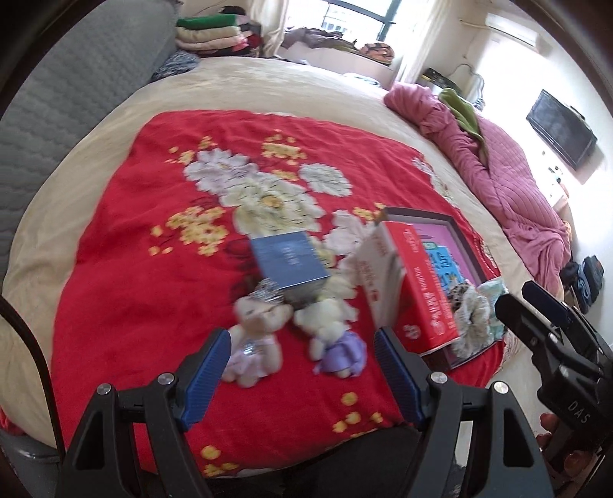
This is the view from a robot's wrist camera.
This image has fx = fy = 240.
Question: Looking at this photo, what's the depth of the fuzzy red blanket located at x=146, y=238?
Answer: 28.1 centimetres

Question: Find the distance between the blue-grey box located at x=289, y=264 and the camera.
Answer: 26.3 centimetres

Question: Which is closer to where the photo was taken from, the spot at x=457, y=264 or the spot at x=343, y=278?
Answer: the spot at x=343, y=278

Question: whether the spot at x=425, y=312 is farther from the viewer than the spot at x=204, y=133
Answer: no

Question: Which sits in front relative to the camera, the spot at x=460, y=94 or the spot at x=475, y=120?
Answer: the spot at x=475, y=120

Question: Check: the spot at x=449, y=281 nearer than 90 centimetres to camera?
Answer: yes

